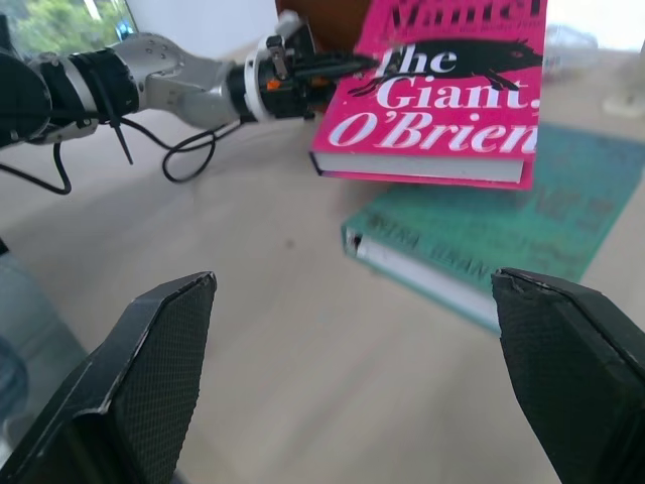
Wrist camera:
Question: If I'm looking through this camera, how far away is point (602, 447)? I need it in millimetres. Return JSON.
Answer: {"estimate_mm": 61}

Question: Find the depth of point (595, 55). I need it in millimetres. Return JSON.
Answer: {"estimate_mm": 522}

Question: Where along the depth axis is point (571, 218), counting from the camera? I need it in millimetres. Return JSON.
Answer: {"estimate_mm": 281}

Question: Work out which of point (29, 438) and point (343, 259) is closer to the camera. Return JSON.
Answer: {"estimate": "point (29, 438)"}

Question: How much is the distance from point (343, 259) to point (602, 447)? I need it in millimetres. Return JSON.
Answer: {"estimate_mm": 271}

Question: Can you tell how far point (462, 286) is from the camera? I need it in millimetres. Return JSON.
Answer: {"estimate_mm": 261}

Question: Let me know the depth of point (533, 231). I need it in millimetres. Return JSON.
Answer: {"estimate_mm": 277}

